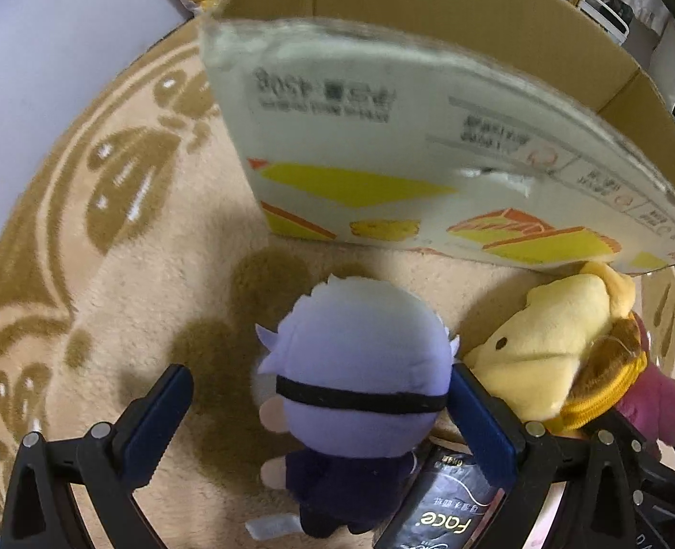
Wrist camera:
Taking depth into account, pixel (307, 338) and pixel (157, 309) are 8.5 centimetres apart.
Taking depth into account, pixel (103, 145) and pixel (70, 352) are 15.6 centimetres apart.
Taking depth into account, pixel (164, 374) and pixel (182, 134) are 15.2 centimetres apart.
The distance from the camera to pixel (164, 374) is 8.9 centimetres.
